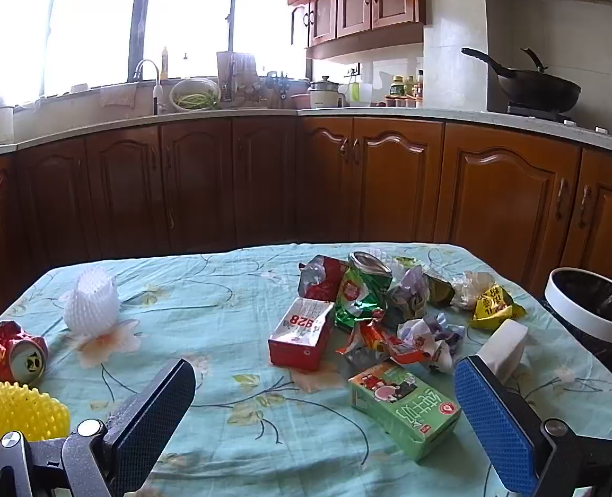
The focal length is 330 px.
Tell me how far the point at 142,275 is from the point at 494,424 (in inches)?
20.43

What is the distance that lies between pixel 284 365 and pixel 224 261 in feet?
0.891

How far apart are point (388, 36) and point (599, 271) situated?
5.025 ft

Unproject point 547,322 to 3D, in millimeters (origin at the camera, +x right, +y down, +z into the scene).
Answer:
(326, 96, 346)

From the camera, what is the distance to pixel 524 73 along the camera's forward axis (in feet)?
2.481

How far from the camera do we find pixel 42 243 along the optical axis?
1.123 meters

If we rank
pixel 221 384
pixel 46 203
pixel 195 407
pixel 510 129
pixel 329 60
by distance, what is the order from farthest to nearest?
pixel 329 60 → pixel 46 203 → pixel 510 129 → pixel 221 384 → pixel 195 407

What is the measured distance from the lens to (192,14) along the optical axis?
1.718 meters

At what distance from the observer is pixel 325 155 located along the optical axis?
4.889ft

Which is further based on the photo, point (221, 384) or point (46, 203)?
point (46, 203)

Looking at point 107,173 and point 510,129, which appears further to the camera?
point 107,173

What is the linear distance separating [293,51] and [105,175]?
164.3 centimetres

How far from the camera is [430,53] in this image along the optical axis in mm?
1199

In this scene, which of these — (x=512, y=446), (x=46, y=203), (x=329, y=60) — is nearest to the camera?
(x=512, y=446)

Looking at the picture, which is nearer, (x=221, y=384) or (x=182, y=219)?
(x=221, y=384)

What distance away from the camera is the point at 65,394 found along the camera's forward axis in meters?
0.234

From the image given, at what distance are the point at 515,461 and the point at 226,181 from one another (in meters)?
1.610

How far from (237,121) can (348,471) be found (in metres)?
1.548

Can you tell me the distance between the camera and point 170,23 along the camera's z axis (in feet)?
5.477

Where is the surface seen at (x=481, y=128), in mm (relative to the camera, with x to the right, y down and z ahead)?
(508, -362, 818)

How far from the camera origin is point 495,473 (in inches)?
6.65

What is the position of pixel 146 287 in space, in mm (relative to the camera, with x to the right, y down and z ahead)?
(-237, 55, 444)

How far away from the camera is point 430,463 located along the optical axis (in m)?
0.190
